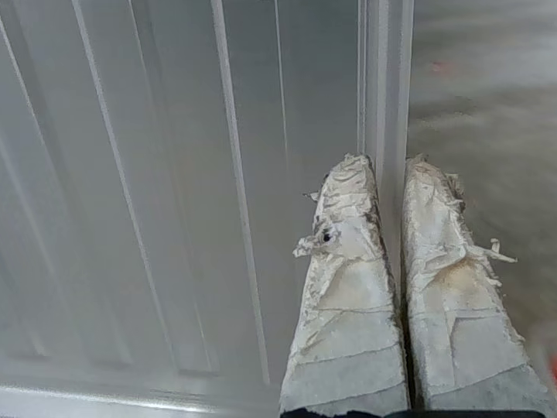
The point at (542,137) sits 102.0 cm from the camera.
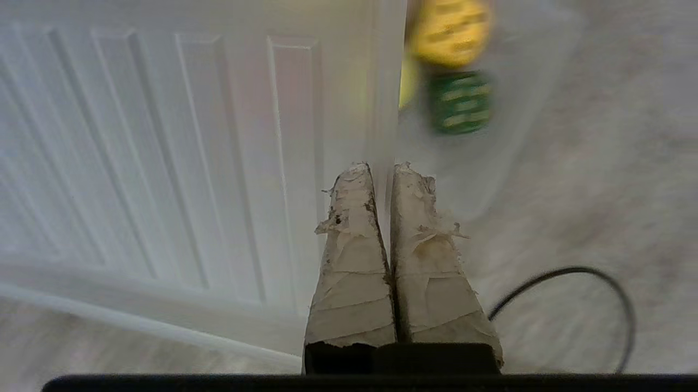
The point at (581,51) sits 36.6 cm from the camera.
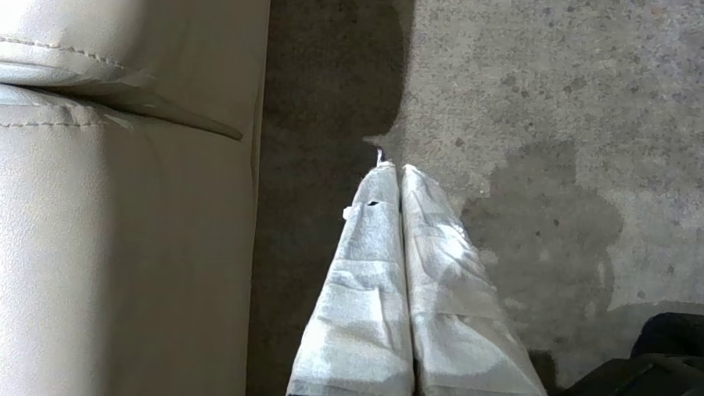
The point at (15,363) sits 15.1 cm from the camera.
